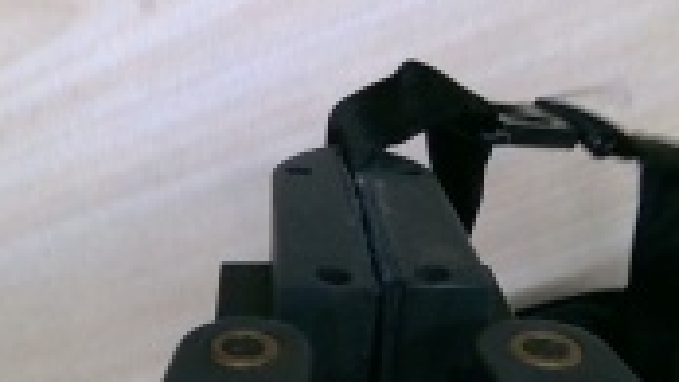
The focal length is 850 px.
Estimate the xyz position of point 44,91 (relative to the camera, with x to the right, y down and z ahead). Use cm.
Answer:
(-7.0, -2.3, 19.7)

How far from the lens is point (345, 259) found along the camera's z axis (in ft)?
0.31

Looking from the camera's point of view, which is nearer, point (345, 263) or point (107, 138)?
point (345, 263)

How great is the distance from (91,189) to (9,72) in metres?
0.04

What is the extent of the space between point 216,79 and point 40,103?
0.04 m

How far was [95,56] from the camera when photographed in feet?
0.65

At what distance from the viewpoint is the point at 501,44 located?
199 millimetres

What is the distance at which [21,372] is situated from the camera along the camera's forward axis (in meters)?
0.18

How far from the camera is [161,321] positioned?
0.609 ft

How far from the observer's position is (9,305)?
18.6 centimetres

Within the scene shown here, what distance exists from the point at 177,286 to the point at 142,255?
0.036 ft

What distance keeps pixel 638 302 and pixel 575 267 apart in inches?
0.58

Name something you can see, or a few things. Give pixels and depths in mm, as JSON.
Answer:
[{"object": "black strap", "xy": [653, 196], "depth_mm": 191}]

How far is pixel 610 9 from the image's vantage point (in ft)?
0.66

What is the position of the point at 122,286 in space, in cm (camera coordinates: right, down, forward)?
(-4.9, 2.2, 18.7)

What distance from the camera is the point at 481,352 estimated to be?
0.08 metres

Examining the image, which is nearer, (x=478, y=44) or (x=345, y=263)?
(x=345, y=263)
